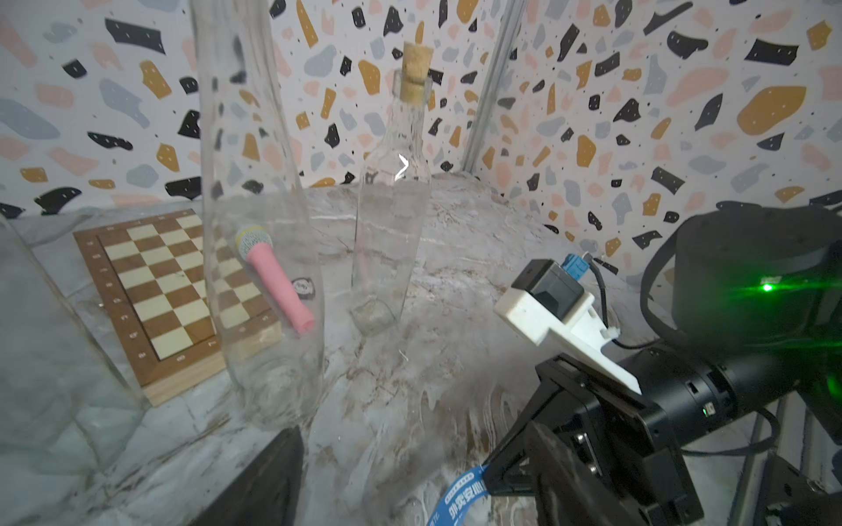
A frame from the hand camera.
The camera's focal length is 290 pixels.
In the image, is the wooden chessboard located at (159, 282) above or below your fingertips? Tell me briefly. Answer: In the image, the wooden chessboard located at (159, 282) is above the fingertips.
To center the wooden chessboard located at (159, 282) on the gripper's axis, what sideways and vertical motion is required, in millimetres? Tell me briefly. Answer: The gripper should go 276 millimetres left and 62 millimetres down.
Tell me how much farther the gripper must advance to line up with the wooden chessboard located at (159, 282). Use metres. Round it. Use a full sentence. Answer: The forward distance from the fingertips along the gripper's pointing direction to the wooden chessboard located at (159, 282) is 0.22 metres.
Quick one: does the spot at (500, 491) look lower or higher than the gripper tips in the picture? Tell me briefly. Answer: The spot at (500, 491) is lower in the picture.
